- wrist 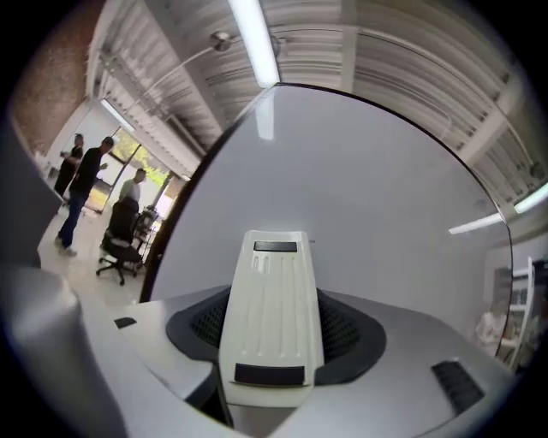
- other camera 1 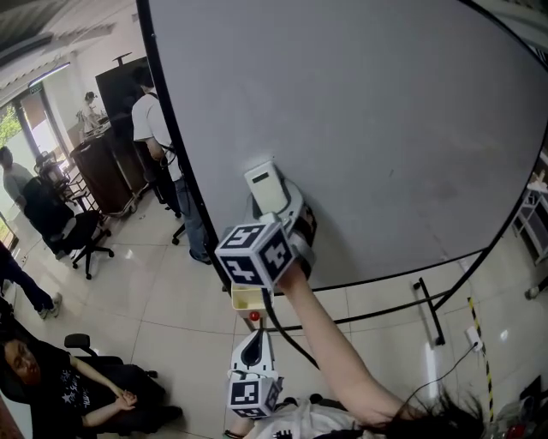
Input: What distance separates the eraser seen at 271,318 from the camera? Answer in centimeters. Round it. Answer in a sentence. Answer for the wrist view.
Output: The eraser seen at 271,318 has a depth from the camera of 7 cm.
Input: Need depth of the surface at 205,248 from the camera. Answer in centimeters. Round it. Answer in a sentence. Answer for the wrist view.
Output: From where the picture was taken, the surface at 205,248 is about 12 cm away.
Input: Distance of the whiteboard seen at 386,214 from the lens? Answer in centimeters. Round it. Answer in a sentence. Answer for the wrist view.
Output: The camera's distance to the whiteboard seen at 386,214 comes out to 11 cm.
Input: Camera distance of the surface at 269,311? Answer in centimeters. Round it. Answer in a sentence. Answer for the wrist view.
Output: The surface at 269,311 lies at roughly 7 cm from the camera.
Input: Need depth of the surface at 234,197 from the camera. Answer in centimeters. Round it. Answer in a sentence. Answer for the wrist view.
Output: The distance between the lens and the surface at 234,197 is 13 cm.
